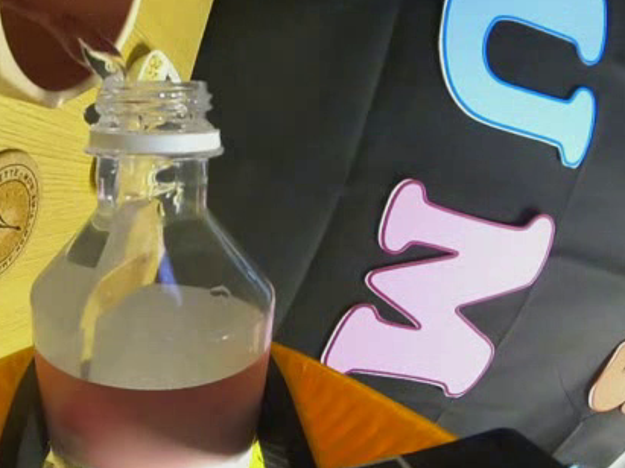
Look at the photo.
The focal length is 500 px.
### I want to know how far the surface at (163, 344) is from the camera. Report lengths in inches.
About 3.9 in from the camera.

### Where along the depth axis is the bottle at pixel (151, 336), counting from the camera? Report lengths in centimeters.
I'd estimate 9.7 cm.

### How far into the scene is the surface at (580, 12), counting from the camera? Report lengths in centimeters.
The surface at (580, 12) sits about 64.5 cm away.

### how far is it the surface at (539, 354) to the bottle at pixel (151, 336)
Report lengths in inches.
I get 33.0 in.

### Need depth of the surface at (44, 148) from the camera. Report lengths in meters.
Roughly 0.273 m.

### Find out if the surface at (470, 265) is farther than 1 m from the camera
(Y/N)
N

